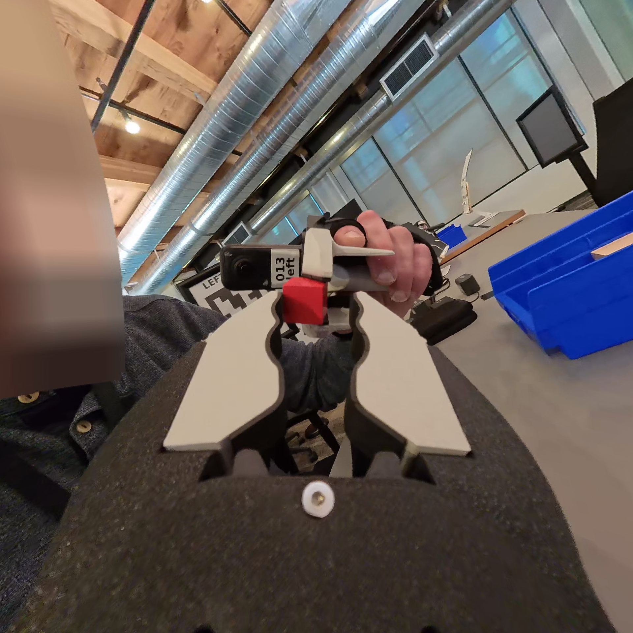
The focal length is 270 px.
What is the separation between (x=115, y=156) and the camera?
2822 mm

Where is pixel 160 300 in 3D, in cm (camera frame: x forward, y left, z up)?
(40.6, 23.9, 2.4)

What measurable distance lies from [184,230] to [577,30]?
18.582 ft

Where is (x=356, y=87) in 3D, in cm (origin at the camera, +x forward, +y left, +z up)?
(384.4, -57.5, 330.9)

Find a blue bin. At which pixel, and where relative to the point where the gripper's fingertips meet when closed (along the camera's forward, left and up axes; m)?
(565, 301), offset (0.148, -0.272, 0.006)

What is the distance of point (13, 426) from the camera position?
21.5 centimetres

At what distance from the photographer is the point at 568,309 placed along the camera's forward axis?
0.962 feet

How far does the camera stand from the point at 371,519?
0.153 ft

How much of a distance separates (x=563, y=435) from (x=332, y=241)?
28.1cm

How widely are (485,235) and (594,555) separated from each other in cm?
183.6

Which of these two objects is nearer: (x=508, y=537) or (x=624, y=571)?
(x=508, y=537)

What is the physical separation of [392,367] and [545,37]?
19.514ft

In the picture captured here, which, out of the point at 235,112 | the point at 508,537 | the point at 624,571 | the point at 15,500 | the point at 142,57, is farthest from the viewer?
the point at 235,112

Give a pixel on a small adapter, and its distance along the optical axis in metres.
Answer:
(466, 284), 0.886 metres

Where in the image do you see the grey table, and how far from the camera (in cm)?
(554,422), 26.1 cm

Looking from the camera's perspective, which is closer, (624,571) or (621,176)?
(624,571)

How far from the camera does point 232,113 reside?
2.513m

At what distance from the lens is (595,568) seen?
0.528ft

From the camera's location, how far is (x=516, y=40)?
3.705m

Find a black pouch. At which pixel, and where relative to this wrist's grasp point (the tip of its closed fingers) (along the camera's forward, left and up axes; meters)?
[445,318], offset (0.442, -0.284, -0.015)

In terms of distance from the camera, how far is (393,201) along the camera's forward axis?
4.842 m
